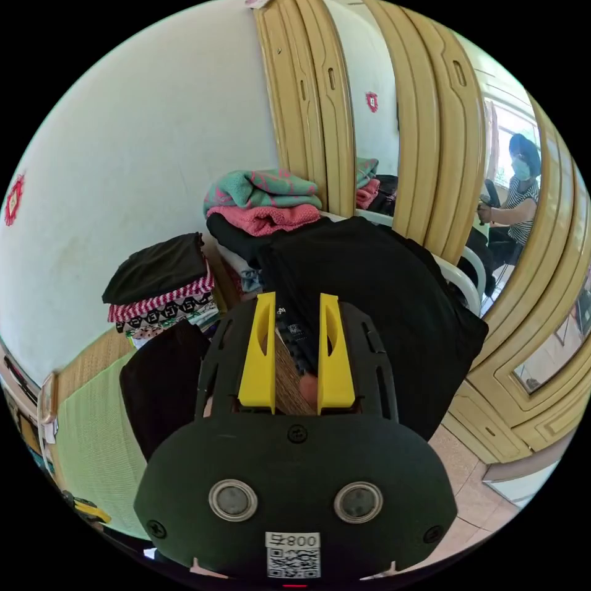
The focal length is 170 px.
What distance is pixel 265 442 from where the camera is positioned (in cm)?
4.1

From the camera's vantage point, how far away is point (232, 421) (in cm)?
4.5

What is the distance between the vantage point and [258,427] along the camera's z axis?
44 millimetres

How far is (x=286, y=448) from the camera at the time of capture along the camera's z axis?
0.129ft

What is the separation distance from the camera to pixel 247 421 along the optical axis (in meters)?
0.046

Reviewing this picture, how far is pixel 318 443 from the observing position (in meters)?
0.040
